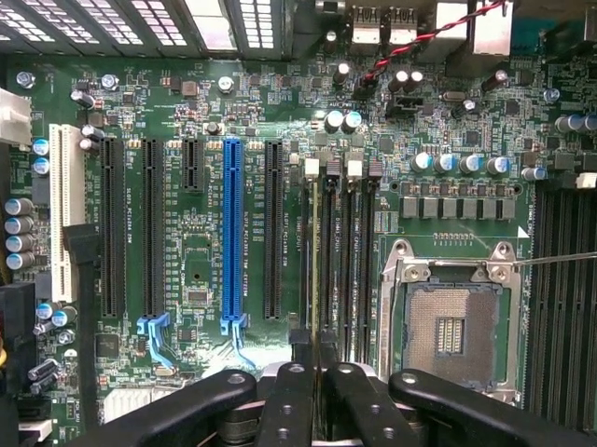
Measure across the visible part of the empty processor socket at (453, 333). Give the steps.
Actual size: about 4.8 cm
Edges: (408, 331), (495, 336)
Apparent size = sqrt((495 - 408)^2 + (336 - 331)^2) = 87 px
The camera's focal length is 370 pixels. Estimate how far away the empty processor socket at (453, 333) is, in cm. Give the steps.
Distance from the camera = focal length * actual size / apparent size = 370 * 4.8 / 87 = 20.4 cm
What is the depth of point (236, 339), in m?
0.181
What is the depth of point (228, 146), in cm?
18.0
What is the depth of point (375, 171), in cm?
17.3
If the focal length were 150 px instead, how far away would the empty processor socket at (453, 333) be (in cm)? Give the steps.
Distance from the camera = focal length * actual size / apparent size = 150 * 4.8 / 87 = 8.3 cm
